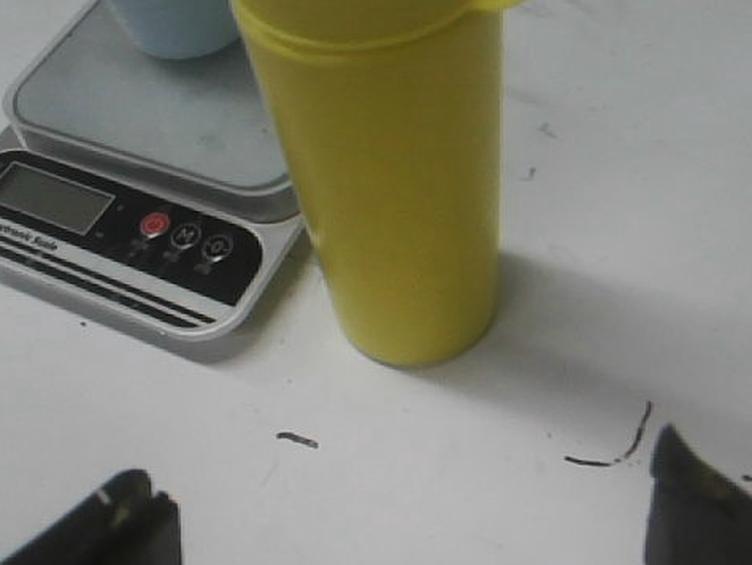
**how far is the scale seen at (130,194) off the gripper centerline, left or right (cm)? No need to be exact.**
Approximately 11 cm left.

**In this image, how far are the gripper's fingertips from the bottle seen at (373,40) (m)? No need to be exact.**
Distance is 0.10 m.

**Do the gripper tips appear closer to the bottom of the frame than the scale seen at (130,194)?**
Yes.

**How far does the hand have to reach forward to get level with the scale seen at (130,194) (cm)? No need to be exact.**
21 cm from the fingertips.

